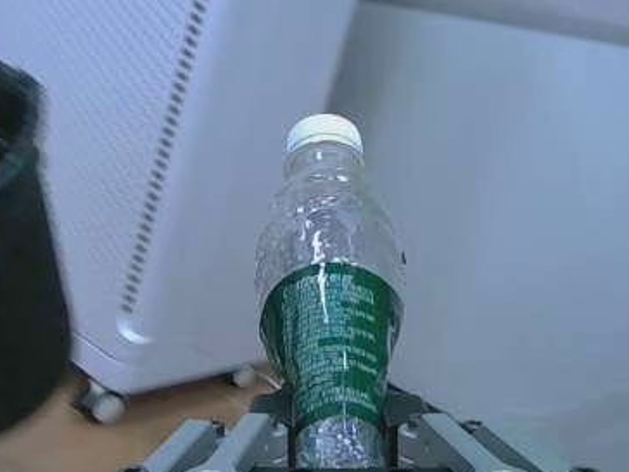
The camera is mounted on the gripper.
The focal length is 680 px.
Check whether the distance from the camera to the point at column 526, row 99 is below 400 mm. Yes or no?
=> No
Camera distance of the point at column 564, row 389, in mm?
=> Maybe 1026 mm.
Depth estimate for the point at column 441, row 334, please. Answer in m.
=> The depth is 1.145 m.
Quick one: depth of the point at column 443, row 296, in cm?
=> It's roughly 114.4 cm from the lens.
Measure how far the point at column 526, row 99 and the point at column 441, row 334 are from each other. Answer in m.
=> Somewhere around 0.405 m.
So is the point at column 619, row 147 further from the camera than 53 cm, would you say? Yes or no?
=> Yes
